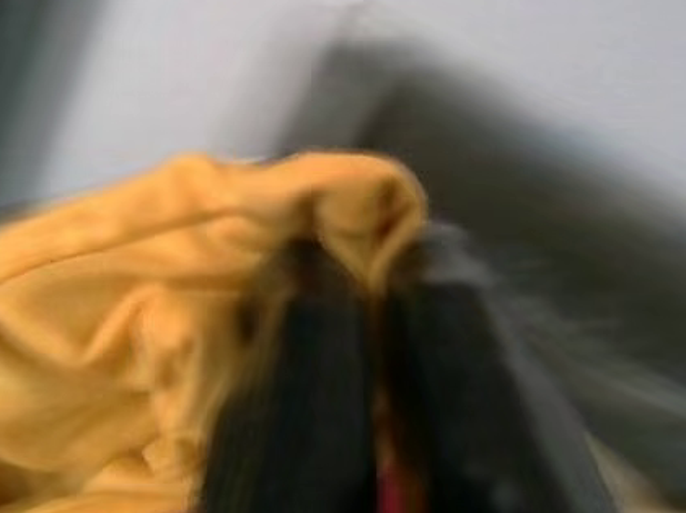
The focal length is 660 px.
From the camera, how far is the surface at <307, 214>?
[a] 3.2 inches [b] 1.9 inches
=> a
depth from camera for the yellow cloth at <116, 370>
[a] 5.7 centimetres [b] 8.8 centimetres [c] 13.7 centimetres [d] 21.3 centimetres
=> b
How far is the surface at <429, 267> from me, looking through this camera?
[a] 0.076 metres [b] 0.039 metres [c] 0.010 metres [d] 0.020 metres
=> a
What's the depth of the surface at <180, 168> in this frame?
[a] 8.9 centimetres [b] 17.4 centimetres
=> a
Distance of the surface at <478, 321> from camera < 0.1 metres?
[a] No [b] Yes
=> b
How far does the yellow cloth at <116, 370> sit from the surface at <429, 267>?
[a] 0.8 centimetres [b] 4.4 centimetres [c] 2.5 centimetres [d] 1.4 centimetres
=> b
